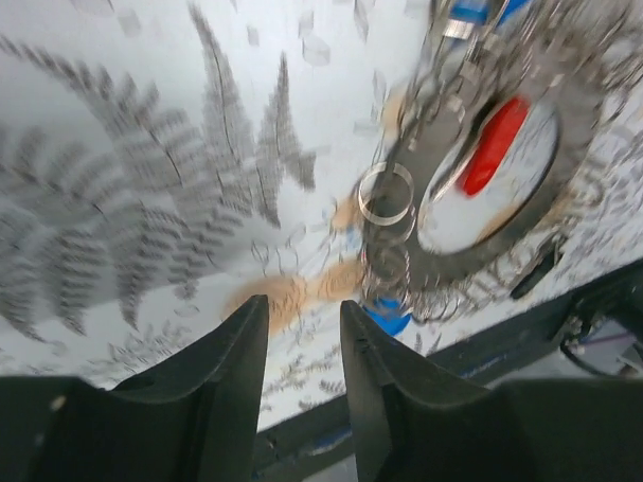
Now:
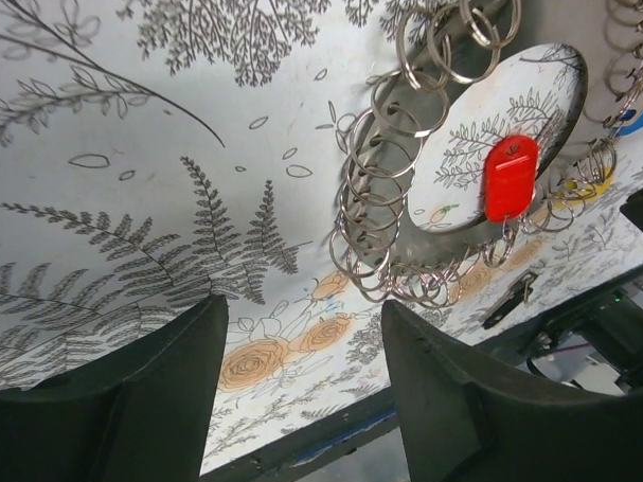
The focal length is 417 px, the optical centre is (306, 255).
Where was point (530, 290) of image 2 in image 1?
[559, 257]
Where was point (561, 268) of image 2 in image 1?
[592, 233]
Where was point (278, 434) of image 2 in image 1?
[295, 409]
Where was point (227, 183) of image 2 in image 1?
[239, 54]
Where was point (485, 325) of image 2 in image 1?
[513, 296]
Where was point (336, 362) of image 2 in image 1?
hidden
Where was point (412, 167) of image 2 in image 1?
moved
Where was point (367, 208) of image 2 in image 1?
moved
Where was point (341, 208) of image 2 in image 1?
moved
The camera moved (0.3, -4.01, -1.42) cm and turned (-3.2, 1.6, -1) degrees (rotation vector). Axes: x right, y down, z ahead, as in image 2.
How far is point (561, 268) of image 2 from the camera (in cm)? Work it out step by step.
Match in image 1: (592, 233)
Lens distortion: small
Corrected for the turn = (592, 233) rotated by (3.2, -1.6, 1) degrees = (577, 215)
Parallax in y = 215 - 268 = -53 px
Pixels from centre = 215 - 255 = -40 px
Depth = (focal length * move down - pixels from centre * move ahead) / parallax = (417 * (-4.01) - (-40) * (-1.42)) / (-53) = (-1672.17 - 56.8) / (-53) = -1728.97 / (-53) = 32.6 cm
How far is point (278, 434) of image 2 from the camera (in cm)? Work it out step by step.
Match in image 1: (295, 409)
Lens distortion: small
Corrected for the turn = (295, 409) rotated by (3.2, -1.6, 1) degrees = (281, 383)
Parallax in y = 383 - 434 = -51 px
Pixels from centre = 383 - 255 = 128 px
Depth = (focal length * move down - pixels from centre * move ahead) / parallax = (417 * (-4.01) - 128 * (-1.42)) / (-51) = (-1672.17 - (-181.76)) / (-51) = -1490.41 / (-51) = 29.2 cm
